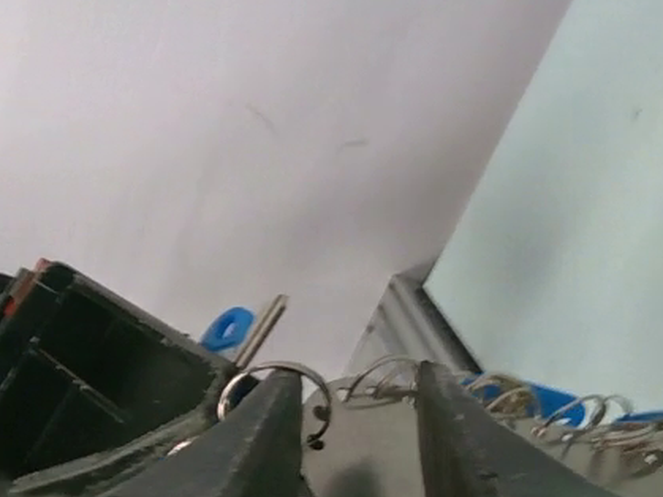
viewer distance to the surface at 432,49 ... 70.1 centimetres
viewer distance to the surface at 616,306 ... 45.6 centimetres
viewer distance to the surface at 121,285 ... 74.2 centimetres
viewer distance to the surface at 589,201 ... 51.8 centimetres
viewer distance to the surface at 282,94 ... 69.2 centimetres
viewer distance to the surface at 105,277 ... 73.5 centimetres
